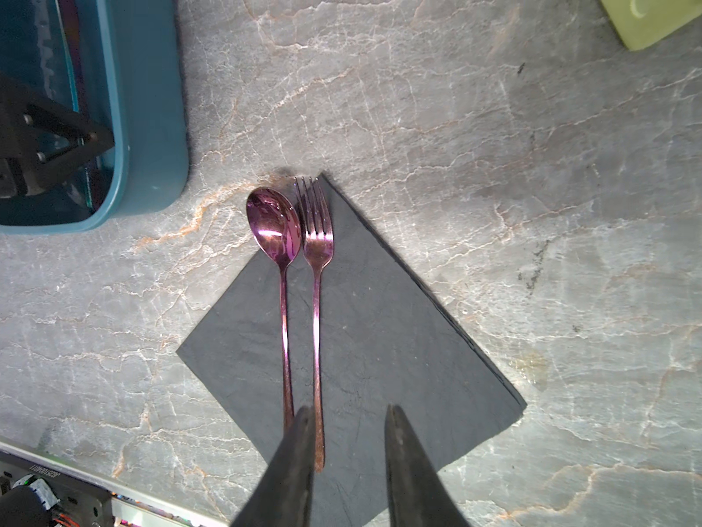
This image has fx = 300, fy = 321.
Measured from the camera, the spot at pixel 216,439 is 27.3 cm away.
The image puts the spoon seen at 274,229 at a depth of 20.0 cm.
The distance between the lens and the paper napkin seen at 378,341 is 21.2 cm.
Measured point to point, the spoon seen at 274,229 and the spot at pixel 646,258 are 21.9 cm apart.
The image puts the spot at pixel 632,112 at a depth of 15.4 cm.
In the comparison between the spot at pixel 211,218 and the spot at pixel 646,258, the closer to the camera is the spot at pixel 646,258.
